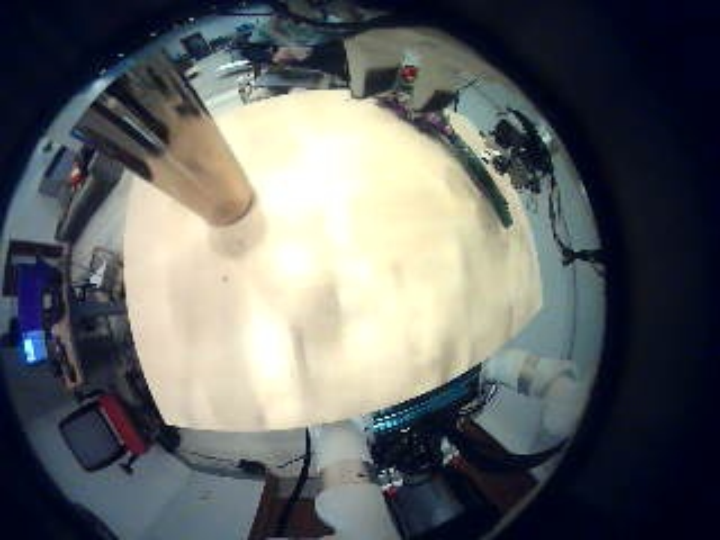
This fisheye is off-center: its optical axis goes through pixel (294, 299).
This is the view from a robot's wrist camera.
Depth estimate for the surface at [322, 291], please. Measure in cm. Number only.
26.0

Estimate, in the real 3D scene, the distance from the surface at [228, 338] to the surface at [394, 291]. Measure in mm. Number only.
290

